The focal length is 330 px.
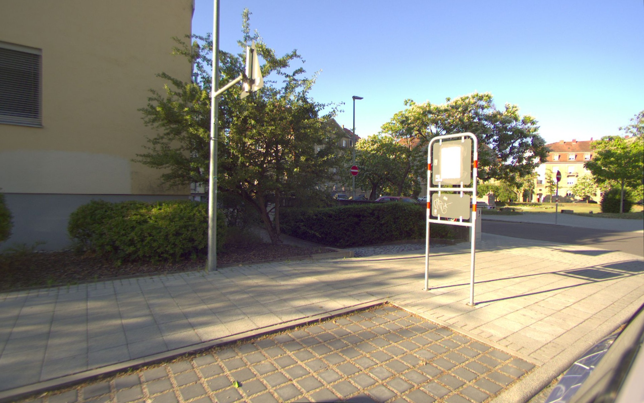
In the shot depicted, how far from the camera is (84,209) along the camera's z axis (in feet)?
20.2

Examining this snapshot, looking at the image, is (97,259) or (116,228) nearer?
(116,228)

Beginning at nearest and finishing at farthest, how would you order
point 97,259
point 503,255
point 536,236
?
point 97,259 < point 503,255 < point 536,236

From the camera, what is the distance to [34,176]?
6610mm

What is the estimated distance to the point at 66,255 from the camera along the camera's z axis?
242 inches

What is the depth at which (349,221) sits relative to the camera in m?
13.7

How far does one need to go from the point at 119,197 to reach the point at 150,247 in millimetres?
2638

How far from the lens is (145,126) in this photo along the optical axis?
7594mm

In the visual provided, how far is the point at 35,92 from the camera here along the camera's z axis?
6642 millimetres

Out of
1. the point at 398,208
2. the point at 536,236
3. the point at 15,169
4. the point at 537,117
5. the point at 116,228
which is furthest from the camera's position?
the point at 537,117

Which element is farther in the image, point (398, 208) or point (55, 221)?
point (398, 208)

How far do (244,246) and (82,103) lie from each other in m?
4.45

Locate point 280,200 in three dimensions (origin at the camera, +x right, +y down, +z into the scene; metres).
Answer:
(-0.96, 0.06, 8.71)

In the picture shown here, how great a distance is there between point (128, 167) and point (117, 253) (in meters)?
2.67

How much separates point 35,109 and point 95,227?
2994 millimetres

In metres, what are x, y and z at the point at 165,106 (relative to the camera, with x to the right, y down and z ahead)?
(-2.61, -1.50, 5.72)

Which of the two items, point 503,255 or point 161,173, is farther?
point 503,255

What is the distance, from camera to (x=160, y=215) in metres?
5.61

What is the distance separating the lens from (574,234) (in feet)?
42.3

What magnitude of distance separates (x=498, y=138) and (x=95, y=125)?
30.9m

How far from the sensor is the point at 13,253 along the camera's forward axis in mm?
5906

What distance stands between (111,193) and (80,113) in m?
1.72

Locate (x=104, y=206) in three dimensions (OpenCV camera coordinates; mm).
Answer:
(-3881, 157, 6068)
